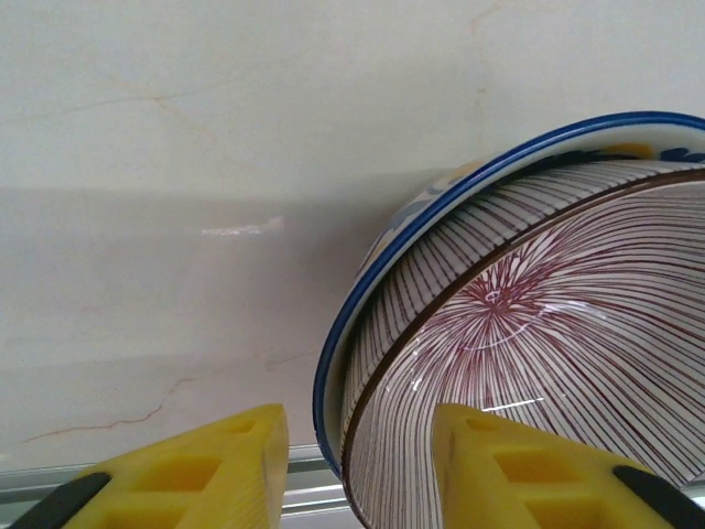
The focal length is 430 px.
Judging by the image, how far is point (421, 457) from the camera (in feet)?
0.422

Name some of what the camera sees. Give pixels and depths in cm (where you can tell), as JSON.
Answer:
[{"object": "striped bowl", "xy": [529, 320], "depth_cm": 14.3}, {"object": "blue-rimmed bowl", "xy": [438, 196]}, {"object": "table", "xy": [165, 132], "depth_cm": 11.1}]

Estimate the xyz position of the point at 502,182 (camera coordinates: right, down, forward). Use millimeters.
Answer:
(30, -16, 86)

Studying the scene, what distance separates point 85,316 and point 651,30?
18.8 centimetres

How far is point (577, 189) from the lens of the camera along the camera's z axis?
73mm

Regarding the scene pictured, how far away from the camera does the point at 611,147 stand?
3.24 inches

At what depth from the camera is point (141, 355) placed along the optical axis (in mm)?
144

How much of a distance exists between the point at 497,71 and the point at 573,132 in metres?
0.052

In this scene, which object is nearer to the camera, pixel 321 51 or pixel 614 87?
pixel 321 51

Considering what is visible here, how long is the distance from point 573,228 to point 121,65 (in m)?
0.122

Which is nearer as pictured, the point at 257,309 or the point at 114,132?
the point at 114,132

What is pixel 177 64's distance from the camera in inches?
4.09

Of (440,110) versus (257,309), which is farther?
(257,309)

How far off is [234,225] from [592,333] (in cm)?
11.8

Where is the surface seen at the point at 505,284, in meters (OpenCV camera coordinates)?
(0.047, 0.007, 0.134)

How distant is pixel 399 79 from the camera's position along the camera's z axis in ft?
0.382

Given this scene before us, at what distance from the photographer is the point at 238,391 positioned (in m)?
0.160

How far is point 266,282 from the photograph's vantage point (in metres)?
0.139
